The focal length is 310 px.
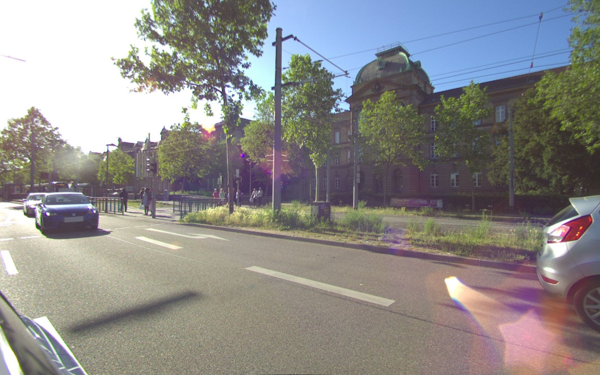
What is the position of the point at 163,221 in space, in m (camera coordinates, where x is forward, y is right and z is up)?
(14.63, -6.18, -1.61)

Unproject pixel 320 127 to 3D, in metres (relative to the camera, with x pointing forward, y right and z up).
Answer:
(24.47, 2.01, 4.45)

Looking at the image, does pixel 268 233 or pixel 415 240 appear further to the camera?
pixel 268 233

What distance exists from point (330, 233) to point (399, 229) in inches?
94.4

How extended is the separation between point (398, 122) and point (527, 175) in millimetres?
14662

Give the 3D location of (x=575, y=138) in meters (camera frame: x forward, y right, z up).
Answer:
(29.20, 26.22, 4.36)

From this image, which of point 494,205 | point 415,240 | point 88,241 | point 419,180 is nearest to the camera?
point 415,240

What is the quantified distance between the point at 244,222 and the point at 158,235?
121 inches

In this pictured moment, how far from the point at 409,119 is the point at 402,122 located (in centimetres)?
134

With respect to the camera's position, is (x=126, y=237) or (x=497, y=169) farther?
(x=497, y=169)

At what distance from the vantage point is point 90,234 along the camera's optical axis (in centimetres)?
1076

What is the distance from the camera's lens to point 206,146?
5232 cm

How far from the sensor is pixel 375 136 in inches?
1205

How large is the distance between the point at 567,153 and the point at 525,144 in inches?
203

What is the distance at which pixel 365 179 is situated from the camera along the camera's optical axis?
183 ft

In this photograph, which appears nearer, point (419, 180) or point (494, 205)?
point (494, 205)

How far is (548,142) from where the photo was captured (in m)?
29.0

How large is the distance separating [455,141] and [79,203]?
27426 millimetres

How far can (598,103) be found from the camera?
70.2 feet

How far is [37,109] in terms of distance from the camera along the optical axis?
43036mm

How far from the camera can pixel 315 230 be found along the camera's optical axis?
33.5 ft

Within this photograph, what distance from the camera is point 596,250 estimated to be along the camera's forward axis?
3.15 m

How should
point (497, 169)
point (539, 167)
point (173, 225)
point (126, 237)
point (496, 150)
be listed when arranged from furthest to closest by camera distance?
point (497, 169)
point (496, 150)
point (539, 167)
point (173, 225)
point (126, 237)
